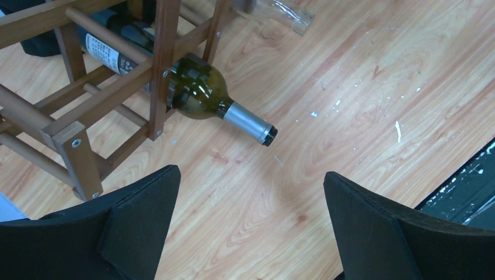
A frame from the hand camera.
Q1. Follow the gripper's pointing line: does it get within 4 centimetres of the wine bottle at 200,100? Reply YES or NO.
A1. NO

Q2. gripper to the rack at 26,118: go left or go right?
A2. left

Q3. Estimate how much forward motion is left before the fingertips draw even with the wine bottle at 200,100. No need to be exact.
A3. 14 centimetres

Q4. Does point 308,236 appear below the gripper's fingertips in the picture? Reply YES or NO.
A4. YES

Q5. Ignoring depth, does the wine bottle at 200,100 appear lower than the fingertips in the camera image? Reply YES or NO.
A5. NO

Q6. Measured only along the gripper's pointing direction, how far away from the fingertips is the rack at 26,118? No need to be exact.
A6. 4 centimetres

